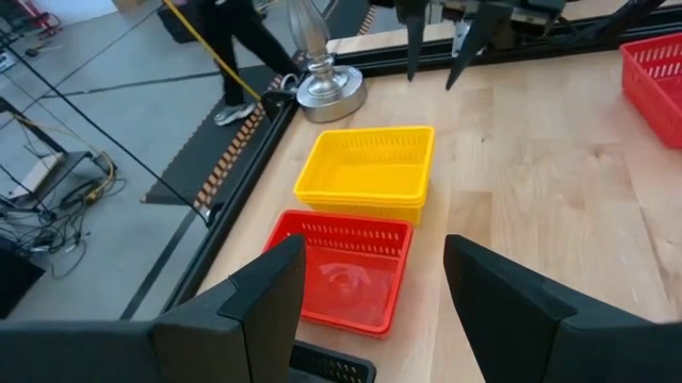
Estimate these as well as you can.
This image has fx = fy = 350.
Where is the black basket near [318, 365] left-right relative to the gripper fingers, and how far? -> 3.3 centimetres to the left
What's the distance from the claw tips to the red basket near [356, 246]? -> 28.5 centimetres
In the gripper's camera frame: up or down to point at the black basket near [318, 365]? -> Down
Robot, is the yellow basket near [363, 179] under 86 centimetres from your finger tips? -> Yes
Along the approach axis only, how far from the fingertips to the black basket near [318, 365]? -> 13.4 centimetres
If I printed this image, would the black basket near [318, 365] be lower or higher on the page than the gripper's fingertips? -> Lower
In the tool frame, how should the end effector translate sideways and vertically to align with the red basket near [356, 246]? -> 0.3 centimetres to the right; 13.3 centimetres down
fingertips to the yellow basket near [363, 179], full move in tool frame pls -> 1.6 centimetres to the right; 8.5 centimetres down; 35.2 centimetres forward
